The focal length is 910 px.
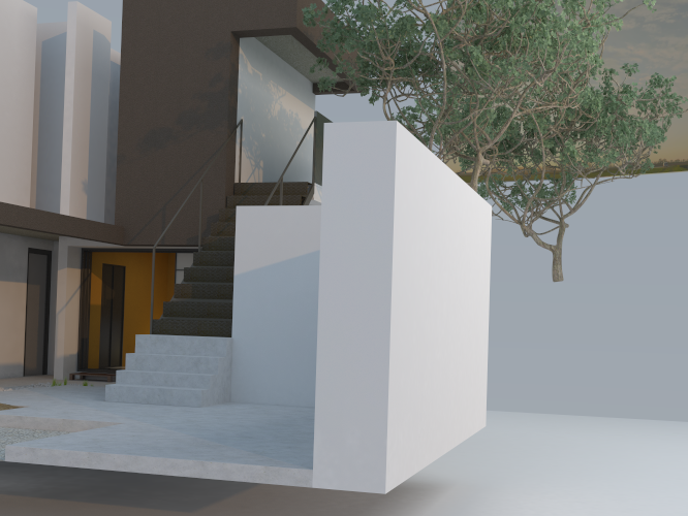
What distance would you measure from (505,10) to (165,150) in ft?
16.8

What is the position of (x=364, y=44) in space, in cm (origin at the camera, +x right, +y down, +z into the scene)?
(26, -267, 1158)

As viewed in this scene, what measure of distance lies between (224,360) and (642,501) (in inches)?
184

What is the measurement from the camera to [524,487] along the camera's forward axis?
959 cm

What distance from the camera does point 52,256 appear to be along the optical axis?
1502 cm

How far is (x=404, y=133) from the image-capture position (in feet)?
19.7

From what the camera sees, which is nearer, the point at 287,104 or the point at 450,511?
the point at 450,511

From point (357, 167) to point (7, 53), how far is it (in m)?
9.90

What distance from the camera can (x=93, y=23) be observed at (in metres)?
14.7

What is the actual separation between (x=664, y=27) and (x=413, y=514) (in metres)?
17.5

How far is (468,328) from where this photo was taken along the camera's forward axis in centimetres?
850

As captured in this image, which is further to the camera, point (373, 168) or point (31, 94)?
point (31, 94)

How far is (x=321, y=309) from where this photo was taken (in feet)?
19.3

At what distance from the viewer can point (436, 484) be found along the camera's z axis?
9634 mm

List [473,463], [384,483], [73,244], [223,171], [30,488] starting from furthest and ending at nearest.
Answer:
[73,244]
[223,171]
[473,463]
[30,488]
[384,483]

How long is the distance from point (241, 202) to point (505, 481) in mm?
5420

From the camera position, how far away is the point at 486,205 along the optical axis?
9419 mm

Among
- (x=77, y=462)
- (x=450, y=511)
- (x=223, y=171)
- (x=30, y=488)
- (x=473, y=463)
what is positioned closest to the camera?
(x=77, y=462)

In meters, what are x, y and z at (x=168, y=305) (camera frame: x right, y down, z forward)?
(-2.14, 0.59, 11.16)

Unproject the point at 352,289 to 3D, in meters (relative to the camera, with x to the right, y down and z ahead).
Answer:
(0.06, 0.20, 5.82)

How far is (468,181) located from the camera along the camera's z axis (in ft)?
79.8

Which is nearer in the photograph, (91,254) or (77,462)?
(77,462)

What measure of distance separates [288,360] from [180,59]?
5.36m
